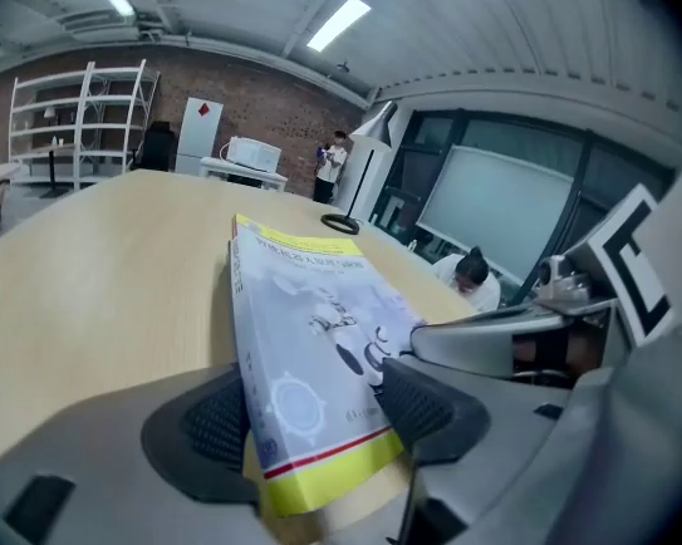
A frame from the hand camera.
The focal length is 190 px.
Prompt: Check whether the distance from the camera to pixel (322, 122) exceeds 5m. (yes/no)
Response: No.

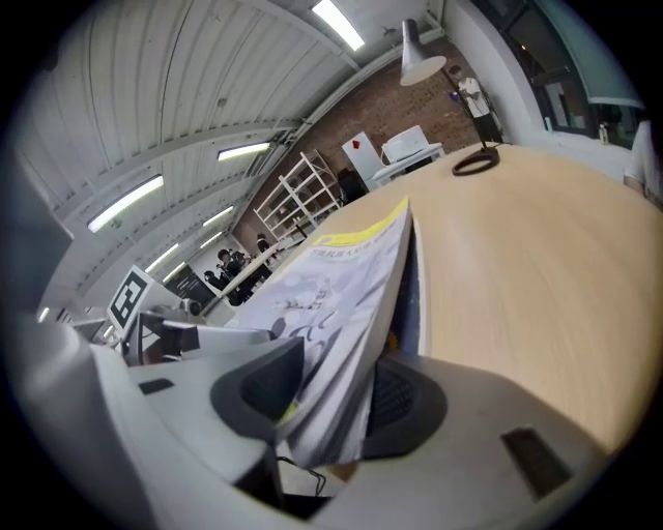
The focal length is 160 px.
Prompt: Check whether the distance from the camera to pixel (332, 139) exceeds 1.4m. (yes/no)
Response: Yes.

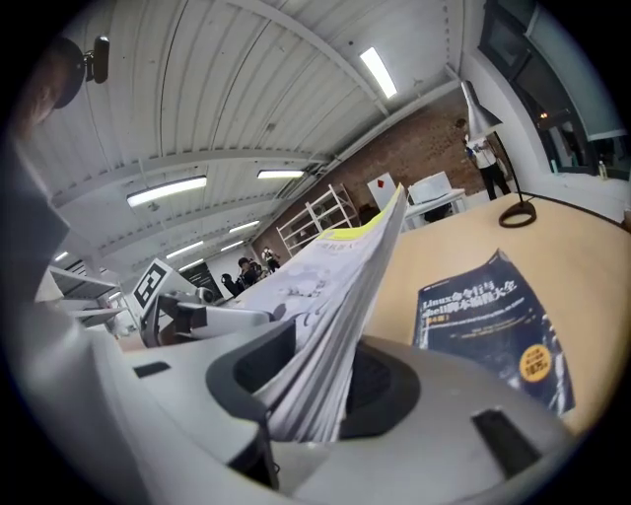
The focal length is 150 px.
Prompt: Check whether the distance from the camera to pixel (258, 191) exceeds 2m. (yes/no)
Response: Yes.

